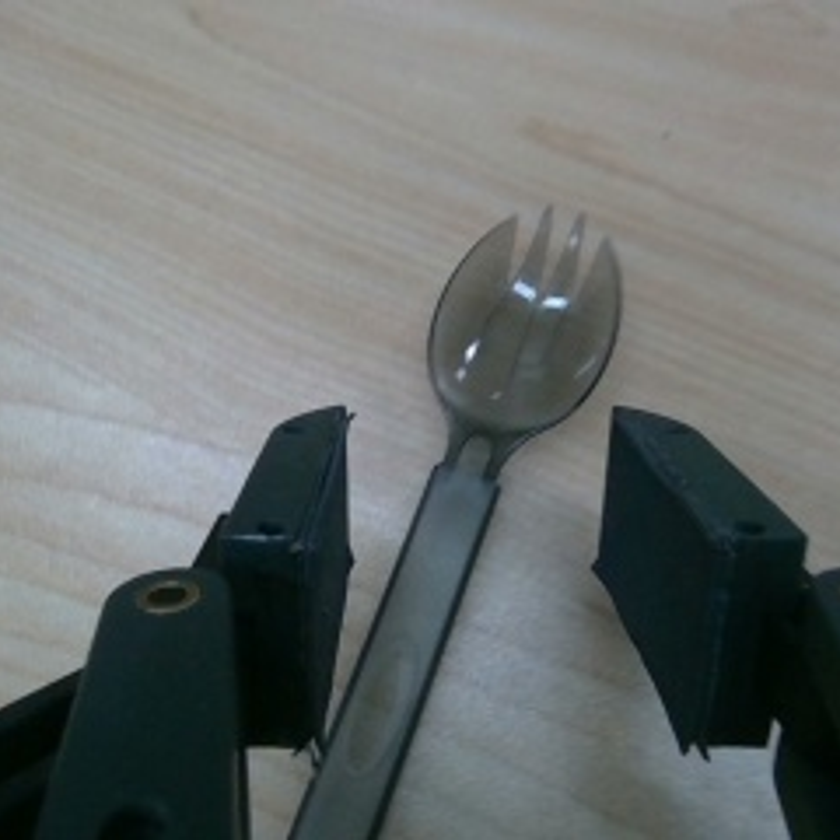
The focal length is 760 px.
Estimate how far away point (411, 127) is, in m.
0.163
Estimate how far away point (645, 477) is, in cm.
8.4
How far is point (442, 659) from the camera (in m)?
0.113
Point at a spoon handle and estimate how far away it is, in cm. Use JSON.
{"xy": [376, 684], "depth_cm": 10.8}
